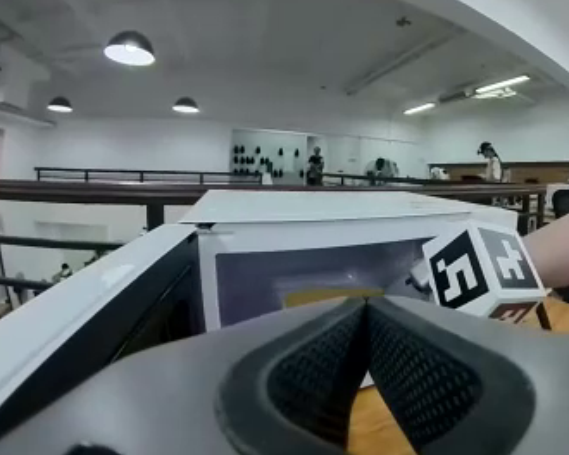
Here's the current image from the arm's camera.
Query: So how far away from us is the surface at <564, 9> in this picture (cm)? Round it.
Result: 97cm
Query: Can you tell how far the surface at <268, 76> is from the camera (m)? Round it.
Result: 4.95m
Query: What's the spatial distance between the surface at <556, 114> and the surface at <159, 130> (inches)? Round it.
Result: 303in
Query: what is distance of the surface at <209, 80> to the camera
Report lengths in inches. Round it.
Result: 191in
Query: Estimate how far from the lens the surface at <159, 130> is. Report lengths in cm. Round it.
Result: 514cm
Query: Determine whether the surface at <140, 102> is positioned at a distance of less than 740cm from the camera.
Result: yes
